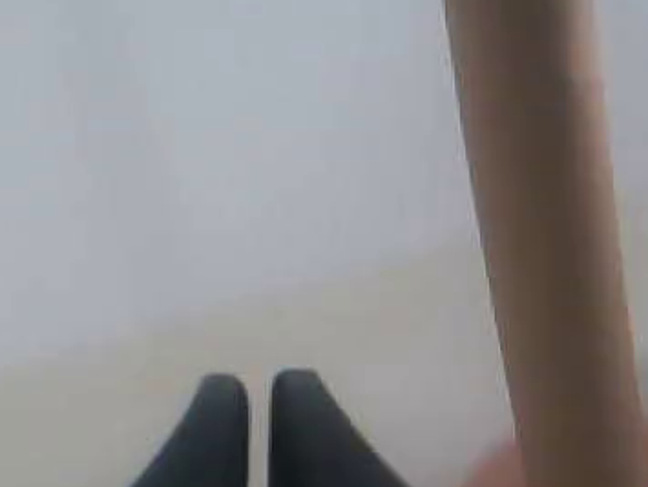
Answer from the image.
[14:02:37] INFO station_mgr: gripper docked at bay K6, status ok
Input: Can you tell me whether pixel column 247, row 17 or the tube at column 543, row 205 is closer to the camera? Return JSON.
Output: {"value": "tube at column 543, row 205"}
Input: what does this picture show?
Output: a blurry close-up from a gripper camera, with two dark fingertips at the bottom and a brown cylindrical object on the right against a pale grey and cream background.
Input: Along the viewing direction, how far away is pixel column 351, row 281? Answer in cm. No need to be exact. Return JSON.
Output: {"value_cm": 70}
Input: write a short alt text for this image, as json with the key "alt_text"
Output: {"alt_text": "blurry view of two dark gripper fingers near a brown rod-like object on a pale background"}
Input: which is nearer, pixel column 298, row 476 or pixel column 28, row 318
Return JSON.
Output: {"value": "pixel column 298, row 476"}
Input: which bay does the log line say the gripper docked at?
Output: bay K6
